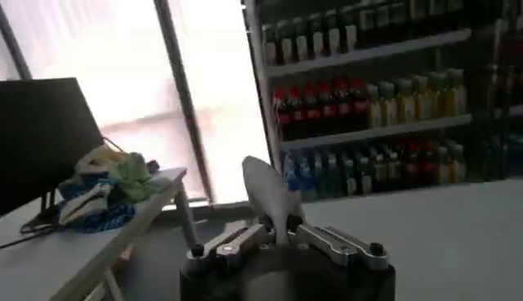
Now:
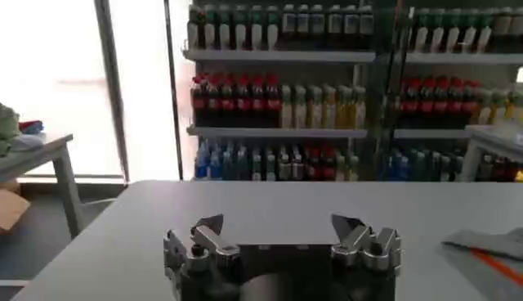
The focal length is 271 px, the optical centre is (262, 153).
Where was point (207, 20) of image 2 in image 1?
[282, 35]
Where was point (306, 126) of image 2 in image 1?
[399, 121]
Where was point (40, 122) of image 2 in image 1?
[155, 161]
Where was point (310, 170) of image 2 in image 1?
[408, 167]
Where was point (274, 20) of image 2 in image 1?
[351, 20]
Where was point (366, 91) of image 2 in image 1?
[464, 72]
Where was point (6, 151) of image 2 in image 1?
[147, 194]
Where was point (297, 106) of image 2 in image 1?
[386, 103]
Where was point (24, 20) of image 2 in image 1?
[110, 73]
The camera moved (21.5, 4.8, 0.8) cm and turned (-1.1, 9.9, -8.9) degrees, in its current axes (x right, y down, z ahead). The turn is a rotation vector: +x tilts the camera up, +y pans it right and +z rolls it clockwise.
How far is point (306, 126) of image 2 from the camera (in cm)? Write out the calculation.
Match in image 1: (399, 121)
Lens distortion: small
With the camera's turn undone = (399, 121) rotated by (1.1, -9.9, 8.9) degrees = (348, 135)
Parallax in x = 348 - 306 = 42 px
Pixels from centre = 348 - 262 = 86 px
Depth = (focal length · move right - pixels from centre · move ahead) / parallax = (271 · 21.5 - 86 · 0.8) / 42 = (5826.5 - 68.8) / 42 = 5757.7 / 42 = 137.1 cm
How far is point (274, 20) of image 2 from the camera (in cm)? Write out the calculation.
Match in image 1: (351, 20)
Lens distortion: small
With the camera's turn undone = (351, 20) rotated by (1.1, -9.9, 8.9) degrees = (321, 31)
Parallax in x = 321 - 274 = 47 px
Pixels from centre = 321 - 262 = 59 px
Depth = (focal length · move right - pixels from centre · move ahead) / parallax = (271 · 21.5 - 59 · 0.8) / 47 = (5826.5 - 47.2) / 47 = 5779.3 / 47 = 123.0 cm
